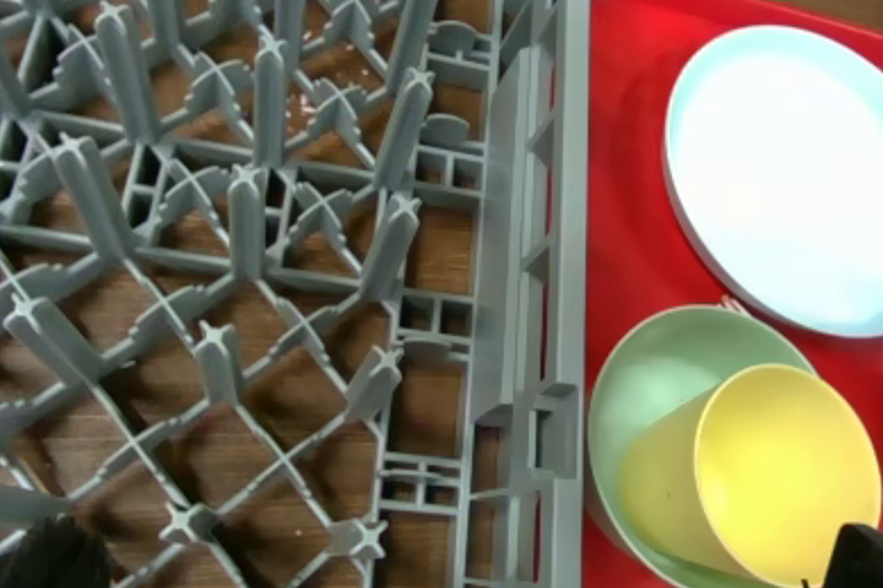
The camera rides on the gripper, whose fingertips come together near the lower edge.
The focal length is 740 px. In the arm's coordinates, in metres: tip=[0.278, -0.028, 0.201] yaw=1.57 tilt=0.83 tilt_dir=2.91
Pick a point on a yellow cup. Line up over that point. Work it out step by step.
Yellow cup: pixel (750, 473)
Spot straight below the gripper: (331, 564)
Gap right in the image ≈ 0.169 m
Gap up in the image ≈ 0.037 m
Image right, in the arm's axes = (cos(yaw), sin(yaw)) = (cos(1.57), sin(1.57)) = (0.001, 1.000)
Image up, in the arm's axes = (-sin(yaw), cos(yaw)) = (-1.000, 0.001)
Move = gap right × image right + gap up × image up = 0.169 × (0.001, 1.000) + 0.037 × (-1.000, 0.001) = (-0.037, 0.169) m
New position = tip + move = (0.278, -0.028) + (-0.037, 0.169) = (0.241, 0.141) m
Distance to move = √((-0.037)² + 0.169²) = 0.173 m
Lined up already (within 0.02 m)? 0.173 ≥ 0.02, so no
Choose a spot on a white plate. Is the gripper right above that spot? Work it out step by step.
White plate: pixel (811, 180)
Spot straight below the gripper: (331, 564)
Gap right in the image ≈ 0.252 m
Gap up in the image ≈ 0.204 m
Image right, in the arm's axes = (cos(yaw), sin(yaw)) = (cos(1.57), sin(1.57)) = (0.001, 1.000)
Image up, in the arm's axes = (-sin(yaw), cos(yaw)) = (-1.000, 0.001)
Move = gap right × image right + gap up × image up = 0.252 × (0.001, 1.000) + 0.204 × (-1.000, 0.001) = (-0.204, 0.252) m
New position = tip + move = (0.278, -0.028) + (-0.204, 0.252) = (0.074, 0.224) m
Distance to move = √((-0.204)² + 0.252²) = 0.324 m
Lined up (within 0.02 m)? 0.324 ≥ 0.02, so no
